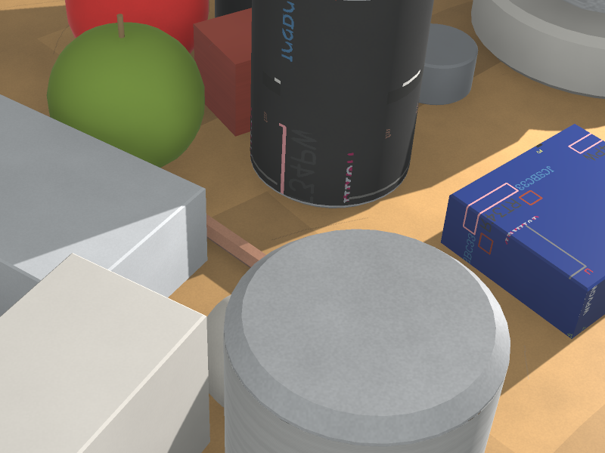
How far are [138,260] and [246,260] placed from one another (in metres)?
0.057

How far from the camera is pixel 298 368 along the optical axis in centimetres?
21.6

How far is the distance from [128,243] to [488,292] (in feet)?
0.537

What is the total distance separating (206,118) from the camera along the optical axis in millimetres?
490

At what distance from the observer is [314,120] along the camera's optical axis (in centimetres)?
40.8

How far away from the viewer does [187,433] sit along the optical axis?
32.5 cm

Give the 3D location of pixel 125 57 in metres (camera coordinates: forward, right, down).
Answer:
(0.415, -0.073, -0.070)

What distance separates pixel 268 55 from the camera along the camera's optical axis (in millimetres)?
403

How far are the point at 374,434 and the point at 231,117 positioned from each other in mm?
289

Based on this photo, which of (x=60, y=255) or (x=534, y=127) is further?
(x=534, y=127)

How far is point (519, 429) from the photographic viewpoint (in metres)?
0.358

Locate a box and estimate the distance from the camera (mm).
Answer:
[540, 228], 397 mm

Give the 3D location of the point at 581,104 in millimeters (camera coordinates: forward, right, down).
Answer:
(513, 143, -63)

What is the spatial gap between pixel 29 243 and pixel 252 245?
93 mm

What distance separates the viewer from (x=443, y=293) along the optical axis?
23.5cm

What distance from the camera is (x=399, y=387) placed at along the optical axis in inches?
8.39

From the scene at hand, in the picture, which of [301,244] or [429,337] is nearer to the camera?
[429,337]
